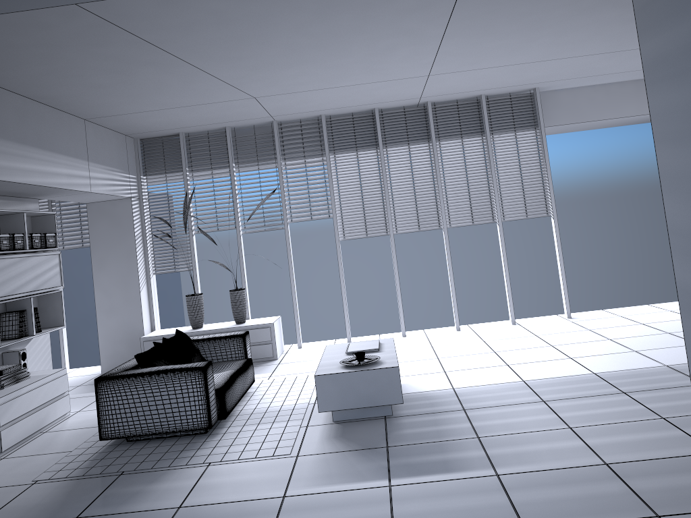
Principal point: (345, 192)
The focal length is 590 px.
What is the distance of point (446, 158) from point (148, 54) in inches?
173

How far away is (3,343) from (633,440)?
5.21 meters

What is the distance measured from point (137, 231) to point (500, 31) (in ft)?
17.2

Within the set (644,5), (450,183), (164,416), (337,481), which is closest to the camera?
(644,5)

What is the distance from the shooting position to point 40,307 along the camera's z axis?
21.0ft

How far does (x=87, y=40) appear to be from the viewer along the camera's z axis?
4338mm

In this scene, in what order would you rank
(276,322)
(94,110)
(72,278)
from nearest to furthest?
(94,110)
(276,322)
(72,278)

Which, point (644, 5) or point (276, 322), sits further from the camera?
point (276, 322)

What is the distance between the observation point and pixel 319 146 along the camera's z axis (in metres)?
8.12

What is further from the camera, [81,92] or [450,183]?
[450,183]

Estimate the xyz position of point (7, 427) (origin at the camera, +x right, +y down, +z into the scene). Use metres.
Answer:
(-2.72, 1.90, 4.80)

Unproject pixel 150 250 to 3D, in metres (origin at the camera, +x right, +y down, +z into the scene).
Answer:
(-2.66, 0.78, 8.09)

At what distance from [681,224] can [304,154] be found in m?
6.69

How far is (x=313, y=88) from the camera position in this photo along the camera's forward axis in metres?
6.55

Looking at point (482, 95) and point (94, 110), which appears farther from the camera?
point (482, 95)

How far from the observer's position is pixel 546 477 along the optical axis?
10.6 feet

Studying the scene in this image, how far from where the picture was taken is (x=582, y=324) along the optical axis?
7243mm

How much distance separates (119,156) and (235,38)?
11.8 feet

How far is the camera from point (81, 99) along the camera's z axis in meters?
5.89

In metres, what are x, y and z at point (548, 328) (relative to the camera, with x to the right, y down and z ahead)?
(2.47, 1.65, 7.24)

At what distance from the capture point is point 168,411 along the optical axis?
15.0 feet

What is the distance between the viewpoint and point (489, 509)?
9.66 ft

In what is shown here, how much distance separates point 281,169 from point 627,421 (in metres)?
5.22
